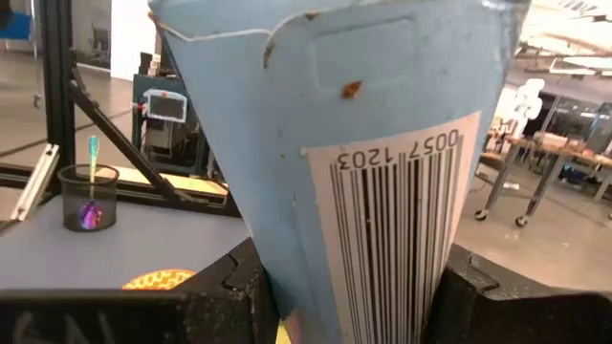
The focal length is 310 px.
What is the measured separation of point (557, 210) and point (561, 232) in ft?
3.149

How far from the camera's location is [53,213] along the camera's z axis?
22.38 inches

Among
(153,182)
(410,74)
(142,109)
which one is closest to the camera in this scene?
(410,74)

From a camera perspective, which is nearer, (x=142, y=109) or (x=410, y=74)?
(x=410, y=74)

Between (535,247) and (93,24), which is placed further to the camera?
(93,24)

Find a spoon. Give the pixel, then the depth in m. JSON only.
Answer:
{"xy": [93, 157], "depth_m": 0.570}

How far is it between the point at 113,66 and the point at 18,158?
2380mm

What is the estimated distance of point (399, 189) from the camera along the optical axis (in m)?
0.054

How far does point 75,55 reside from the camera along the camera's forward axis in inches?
22.11

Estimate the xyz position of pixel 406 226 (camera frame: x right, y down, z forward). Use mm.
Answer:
(19, 10, 58)

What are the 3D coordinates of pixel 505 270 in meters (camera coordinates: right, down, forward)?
(0.043, 0.021, 0.066)

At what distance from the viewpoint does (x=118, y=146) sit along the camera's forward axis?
2.024 feet

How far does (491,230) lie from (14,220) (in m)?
3.566

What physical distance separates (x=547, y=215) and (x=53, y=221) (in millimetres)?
4939

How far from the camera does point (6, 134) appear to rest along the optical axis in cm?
292.6

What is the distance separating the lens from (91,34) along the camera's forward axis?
14.209 feet

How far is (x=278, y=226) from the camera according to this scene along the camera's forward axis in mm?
60

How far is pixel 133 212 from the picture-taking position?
628 millimetres
